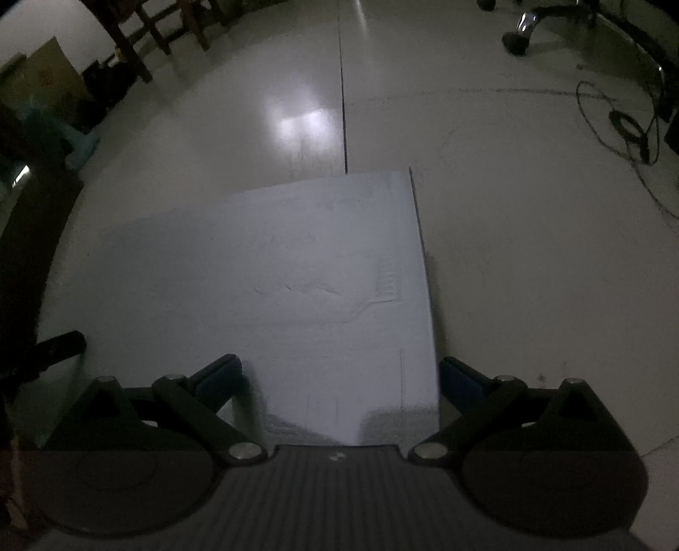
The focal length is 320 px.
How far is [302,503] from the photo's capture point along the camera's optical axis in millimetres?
43

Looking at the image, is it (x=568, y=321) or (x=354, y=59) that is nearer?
(x=568, y=321)

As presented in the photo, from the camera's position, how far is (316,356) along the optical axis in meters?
0.141

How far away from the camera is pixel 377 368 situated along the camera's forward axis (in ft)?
0.431

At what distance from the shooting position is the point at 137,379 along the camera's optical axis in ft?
0.533

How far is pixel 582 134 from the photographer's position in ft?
1.261

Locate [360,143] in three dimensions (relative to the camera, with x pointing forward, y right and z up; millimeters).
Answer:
(450, 26, 223)

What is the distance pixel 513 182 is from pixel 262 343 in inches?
15.22

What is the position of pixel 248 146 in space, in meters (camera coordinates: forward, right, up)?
(0.515, -0.174, 0.258)

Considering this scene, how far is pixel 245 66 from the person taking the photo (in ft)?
2.350

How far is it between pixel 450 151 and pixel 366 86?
24.6 cm

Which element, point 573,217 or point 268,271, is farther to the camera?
point 573,217

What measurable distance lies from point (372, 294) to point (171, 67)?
4.955 ft

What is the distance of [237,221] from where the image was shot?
0.201m

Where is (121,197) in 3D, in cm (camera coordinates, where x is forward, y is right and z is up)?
(58.6, -52.2, 21.3)

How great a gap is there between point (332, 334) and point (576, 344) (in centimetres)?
28.6

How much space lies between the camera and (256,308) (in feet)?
0.535

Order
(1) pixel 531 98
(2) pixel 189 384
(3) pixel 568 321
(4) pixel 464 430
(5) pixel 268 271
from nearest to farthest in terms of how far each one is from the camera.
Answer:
(4) pixel 464 430, (2) pixel 189 384, (5) pixel 268 271, (3) pixel 568 321, (1) pixel 531 98

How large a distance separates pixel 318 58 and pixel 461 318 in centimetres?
70.0

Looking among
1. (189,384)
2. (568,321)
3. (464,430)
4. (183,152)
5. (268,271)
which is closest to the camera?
(464,430)

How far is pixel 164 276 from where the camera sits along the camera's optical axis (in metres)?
0.197

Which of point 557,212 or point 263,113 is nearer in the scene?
point 557,212

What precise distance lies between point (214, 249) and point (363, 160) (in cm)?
31.0
